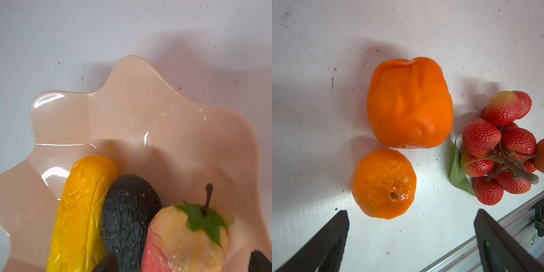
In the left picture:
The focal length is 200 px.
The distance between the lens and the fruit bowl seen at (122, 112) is 0.195 m.
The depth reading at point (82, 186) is 0.179 m.
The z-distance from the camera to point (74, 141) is 0.229 m.
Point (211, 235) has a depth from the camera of 0.117 m.
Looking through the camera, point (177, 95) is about 0.145 m away.
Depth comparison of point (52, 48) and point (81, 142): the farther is point (52, 48).
